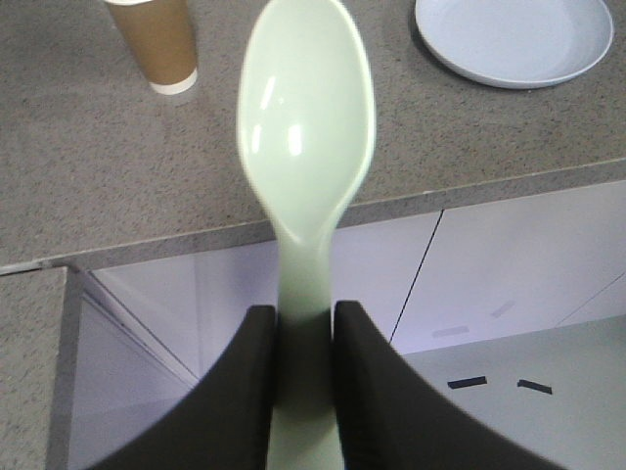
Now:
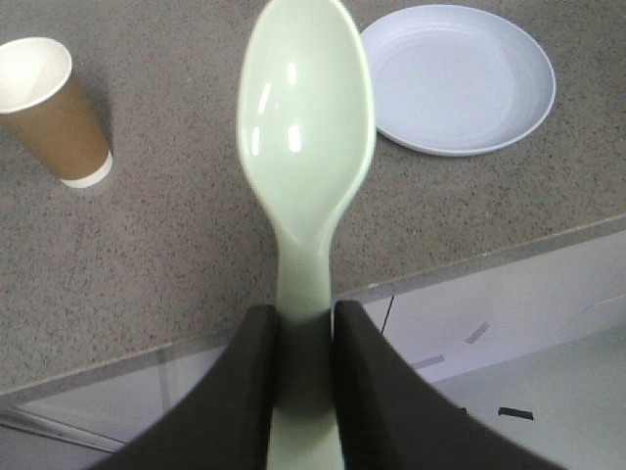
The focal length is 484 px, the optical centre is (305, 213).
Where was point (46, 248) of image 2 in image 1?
[138, 140]
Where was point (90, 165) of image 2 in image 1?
[179, 75]
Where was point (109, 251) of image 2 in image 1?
[193, 147]
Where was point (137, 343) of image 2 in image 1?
[216, 220]
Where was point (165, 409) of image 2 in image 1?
[218, 314]
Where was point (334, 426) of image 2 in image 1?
moved
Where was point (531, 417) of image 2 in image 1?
[550, 392]
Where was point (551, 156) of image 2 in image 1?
[602, 97]
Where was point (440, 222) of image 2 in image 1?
[494, 145]
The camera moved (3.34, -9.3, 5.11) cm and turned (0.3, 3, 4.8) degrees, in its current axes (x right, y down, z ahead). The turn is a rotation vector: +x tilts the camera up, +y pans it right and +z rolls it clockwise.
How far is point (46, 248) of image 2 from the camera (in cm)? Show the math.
Same point in image 1: (138, 140)
Lens distortion: small
Without the rotation = (138, 140) rotated by (-0.3, -3, -4.8) degrees = (104, 157)
Disparity in y = 157 − 248 = -91 px
Pixels from centre = 157 − 213 = -56 px
Depth = (focal length × move down − pixels from centre × move ahead) / disparity = (484 × (-9.3) − (-56) × 5.11) / (-91) = (-4501.2 − (-286.16)) / (-91) = -4215.04 / (-91) = 46.3 cm
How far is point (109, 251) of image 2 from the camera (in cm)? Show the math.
Same point in image 1: (193, 147)
Lens distortion: small
Without the rotation = (193, 147) rotated by (-0.3, -3, -4.8) degrees = (161, 159)
Disparity in y = 159 − 251 = -92 px
Pixels from centre = 159 − 213 = -54 px
Depth = (focal length × move down − pixels from centre × move ahead) / disparity = (484 × (-9.3) − (-54) × 5.11) / (-92) = (-4501.2 − (-275.94)) / (-92) = -4225.26 / (-92) = 45.9 cm
